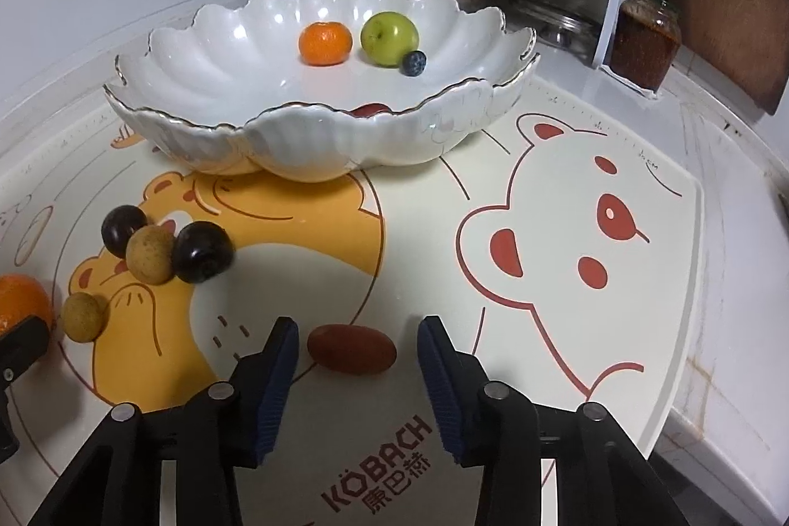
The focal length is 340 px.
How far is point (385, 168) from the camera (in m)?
0.193
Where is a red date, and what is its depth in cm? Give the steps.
Location: (353, 348)
Edge pixels: (306, 342), (396, 357)
Span in pixels = sqrt((396 - 306)^2 + (357 - 342)^2) = 91 px
Real span: about 3.2 cm
Depth = focal length * real span / span in pixels = 340 * 3.2 / 91 = 12.0 cm
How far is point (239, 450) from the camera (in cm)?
6.2
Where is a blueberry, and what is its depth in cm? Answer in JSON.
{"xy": [414, 63], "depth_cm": 24.4}
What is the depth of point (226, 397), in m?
0.073
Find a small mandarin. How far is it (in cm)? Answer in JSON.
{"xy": [326, 44], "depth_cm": 25.1}
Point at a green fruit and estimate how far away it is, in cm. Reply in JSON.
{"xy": [389, 38], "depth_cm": 24.1}
